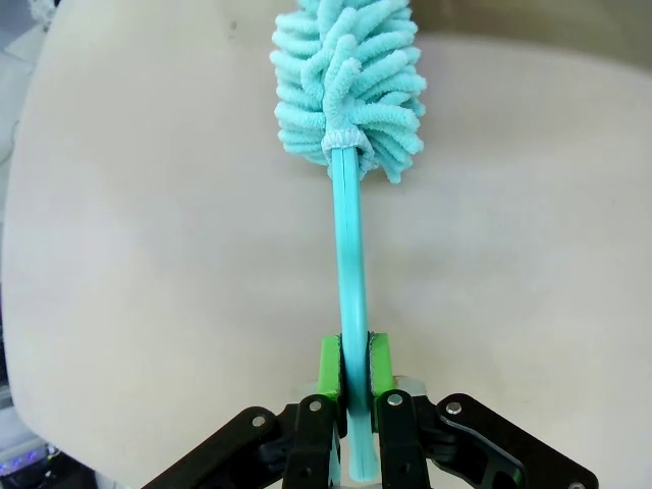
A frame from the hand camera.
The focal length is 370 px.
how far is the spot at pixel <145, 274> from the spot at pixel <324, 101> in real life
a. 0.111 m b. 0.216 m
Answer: b.
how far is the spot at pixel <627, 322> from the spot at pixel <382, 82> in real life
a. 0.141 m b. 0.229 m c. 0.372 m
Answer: b.
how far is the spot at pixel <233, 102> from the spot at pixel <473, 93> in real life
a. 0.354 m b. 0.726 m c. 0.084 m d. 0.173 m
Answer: d.
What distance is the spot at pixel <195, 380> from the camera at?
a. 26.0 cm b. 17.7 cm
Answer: a.
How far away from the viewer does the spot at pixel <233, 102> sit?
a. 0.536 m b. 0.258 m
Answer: b.
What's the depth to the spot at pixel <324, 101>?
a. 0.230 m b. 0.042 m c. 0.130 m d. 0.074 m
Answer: c.
